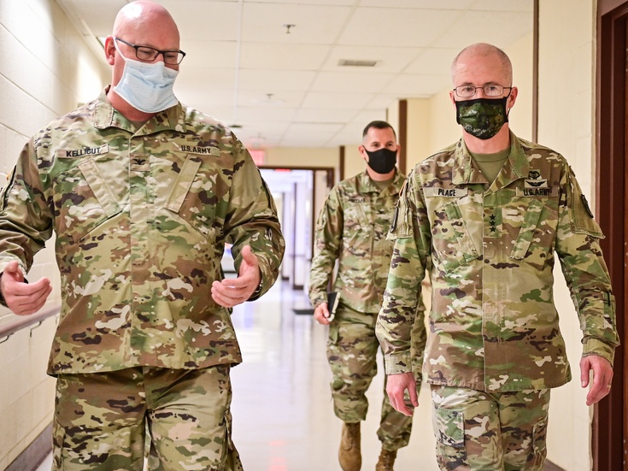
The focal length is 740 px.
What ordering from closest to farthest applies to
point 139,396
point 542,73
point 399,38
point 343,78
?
point 139,396
point 542,73
point 399,38
point 343,78

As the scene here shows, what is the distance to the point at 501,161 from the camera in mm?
2136

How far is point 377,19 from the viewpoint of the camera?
4.77 metres

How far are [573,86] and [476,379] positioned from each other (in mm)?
2043

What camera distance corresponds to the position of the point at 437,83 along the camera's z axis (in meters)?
6.75

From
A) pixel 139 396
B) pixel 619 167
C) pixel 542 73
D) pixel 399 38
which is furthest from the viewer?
pixel 399 38

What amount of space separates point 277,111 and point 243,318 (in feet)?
12.1

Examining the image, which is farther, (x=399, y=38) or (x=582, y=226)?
(x=399, y=38)

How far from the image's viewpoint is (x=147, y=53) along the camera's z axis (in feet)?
6.31

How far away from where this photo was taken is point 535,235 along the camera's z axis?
206 cm

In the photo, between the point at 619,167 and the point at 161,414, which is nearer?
the point at 161,414

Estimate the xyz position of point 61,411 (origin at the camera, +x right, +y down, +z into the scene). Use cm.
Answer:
(-64, 44, 187)

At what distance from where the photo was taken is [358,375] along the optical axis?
3585 millimetres

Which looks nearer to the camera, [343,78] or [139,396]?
[139,396]

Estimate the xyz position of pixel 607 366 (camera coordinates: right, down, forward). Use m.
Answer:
(0.78, 0.35, 1.97)

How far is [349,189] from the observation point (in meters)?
3.77

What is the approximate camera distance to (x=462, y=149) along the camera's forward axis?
2176mm

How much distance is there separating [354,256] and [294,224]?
51.0 feet

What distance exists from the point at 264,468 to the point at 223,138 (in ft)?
7.63

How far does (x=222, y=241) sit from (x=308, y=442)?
258 centimetres

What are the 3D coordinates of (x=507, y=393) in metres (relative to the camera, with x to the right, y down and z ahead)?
(0.53, 0.43, 2.02)

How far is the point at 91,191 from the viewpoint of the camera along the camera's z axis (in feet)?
6.18

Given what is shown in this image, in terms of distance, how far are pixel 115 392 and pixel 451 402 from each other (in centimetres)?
90
